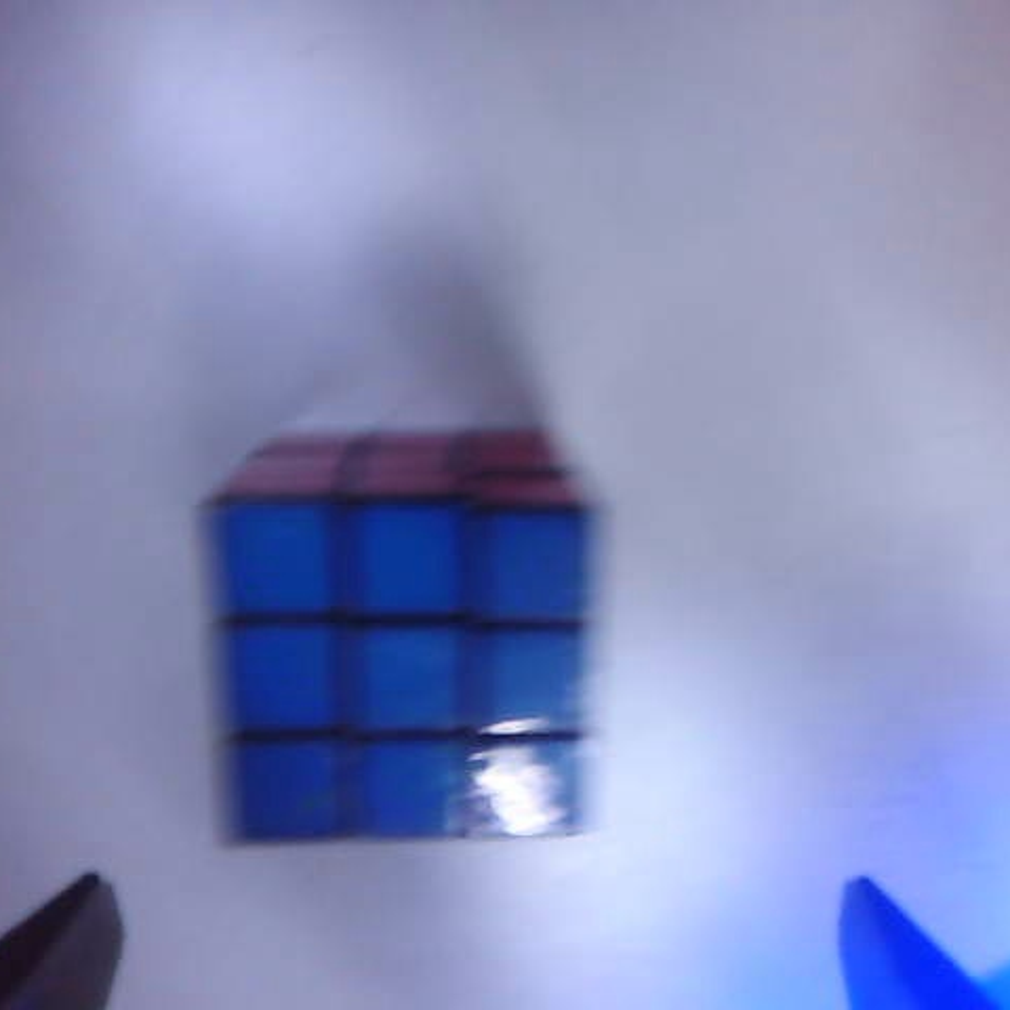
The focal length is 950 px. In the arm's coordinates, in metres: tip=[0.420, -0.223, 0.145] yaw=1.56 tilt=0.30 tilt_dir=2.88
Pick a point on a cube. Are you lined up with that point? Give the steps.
Cube: at (405, 642)
Going straight down, the gripper lands at: (481, 668)
Gap right in the picture ≈ -0.012 m
Gap up in the picture ≈ 0.004 m
Picture right, in the arm's axes = (cos(yaw), sin(yaw)) = (cos(1.56), sin(1.56)) = (0.011, 1.000)
Picture up, in the arm's axes = (-sin(yaw), cos(yaw)) = (-1.000, 0.011)
Move = gap right × picture right + gap up × picture up = -0.012 × (0.011, 1.000) + 0.004 × (-1.000, 0.011) = (-0.004, -0.012) m
Target = tip + move = (0.420, -0.223) + (-0.004, -0.012) = (0.416, -0.235) m
Distance to move = √((-0.004)² + (-0.012)²) = 0.013 m
Lined up (within 0.02 m)? 0.013 < 0.02, so yes
